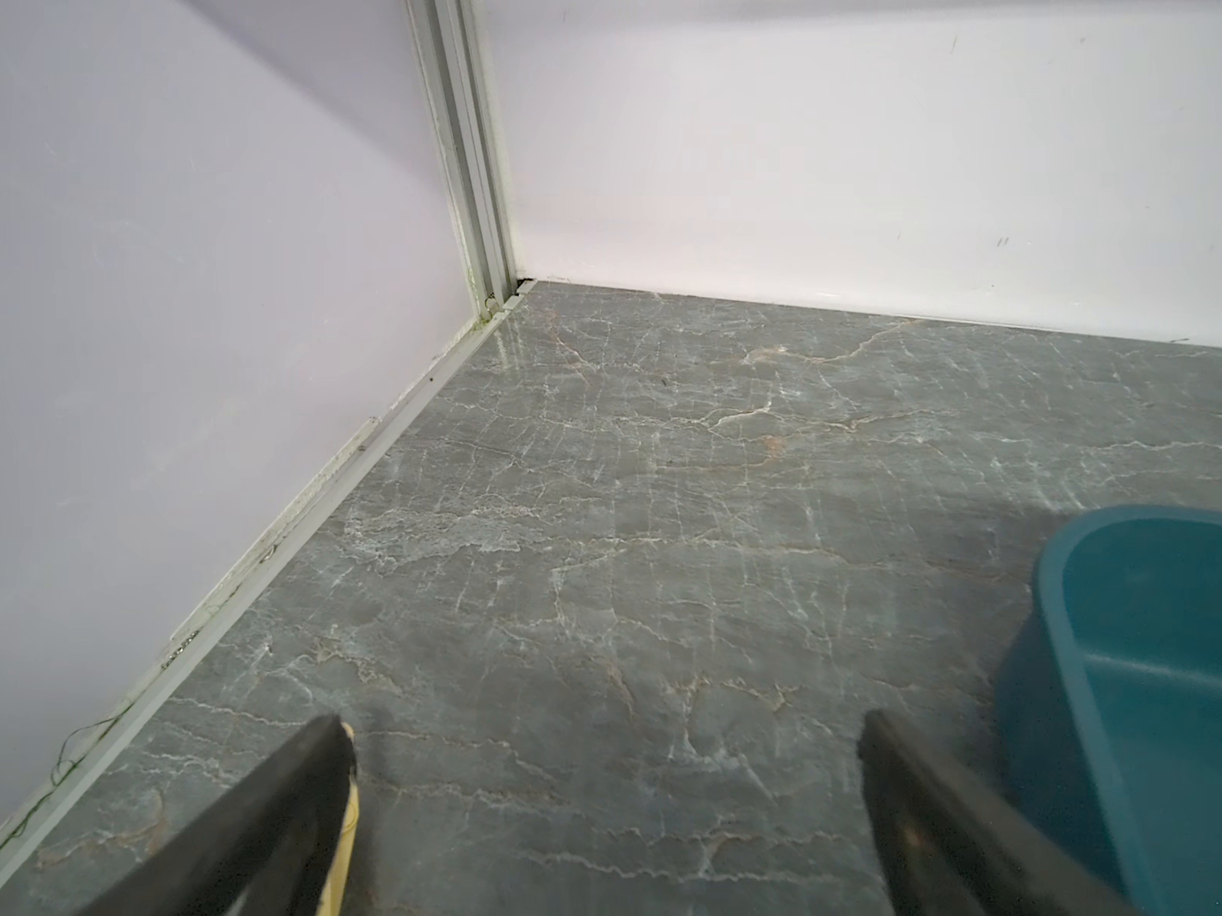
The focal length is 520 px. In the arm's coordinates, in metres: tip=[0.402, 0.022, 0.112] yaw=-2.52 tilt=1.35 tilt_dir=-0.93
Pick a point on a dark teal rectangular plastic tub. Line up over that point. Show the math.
Dark teal rectangular plastic tub: pixel (1158, 678)
Going straight down, the gripper lands at: (609, 899)
Gap right in the picture: about 0.194 m
Gap up in the picture: about 0.049 m
Picture right, in the arm's axes = (cos(yaw), sin(yaw)) = (cos(-2.52), sin(-2.52)) = (-0.813, -0.582)
Picture up, in the arm's axes = (-sin(yaw), cos(yaw)) = (0.582, -0.813)
Move = gap right * picture right + gap up * picture up = 0.194 * (-0.813, -0.582) + 0.049 * (0.582, -0.813) = (-0.129, -0.153) m
Target = tip + move = (0.402, 0.022) + (-0.129, -0.153) = (0.273, -0.131) m
Distance to move = sqrt((-0.129)^2 + (-0.153)^2) = 0.200 m
Lined up already (within 0.02 m)? 0.200 >= 0.02, so no
